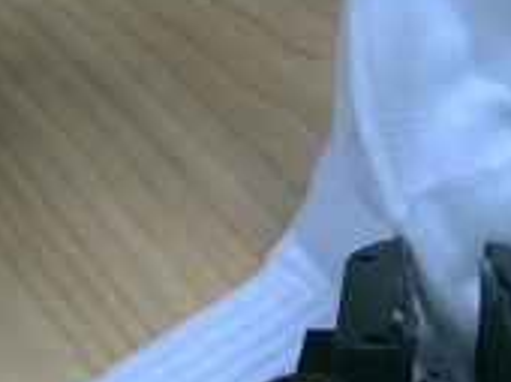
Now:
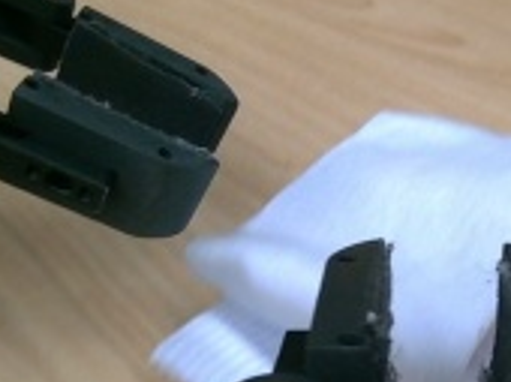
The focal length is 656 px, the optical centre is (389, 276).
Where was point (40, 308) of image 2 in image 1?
out of view
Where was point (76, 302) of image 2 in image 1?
[5, 252]
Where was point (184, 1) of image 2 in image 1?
out of view
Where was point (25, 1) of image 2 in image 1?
moved
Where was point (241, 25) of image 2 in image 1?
out of view
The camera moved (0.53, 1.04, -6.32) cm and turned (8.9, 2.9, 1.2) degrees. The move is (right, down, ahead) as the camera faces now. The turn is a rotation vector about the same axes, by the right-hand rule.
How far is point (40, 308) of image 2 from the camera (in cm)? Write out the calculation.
Same point in image 1: out of view, so can't triangulate
Depth ≈ 19.8 cm
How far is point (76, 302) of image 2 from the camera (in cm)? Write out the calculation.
Same point in image 1: (5, 252)
Lens distortion: small
With the camera's turn undone = (5, 252) rotated by (-8.9, -2.9, -1.2) degrees = (-43, 364)
Parallax in x = -43 - 76 = -119 px
Pixels from centre = -43 - 389 = -432 px
Depth = (focal length · move right - pixels from centre · move ahead) / parallax = (656 · 0.53 - (-432) · (-6.32)) / (-119) = (347.68 - 2730.24) / (-119) = -2382.56 / (-119) = 20.0 cm
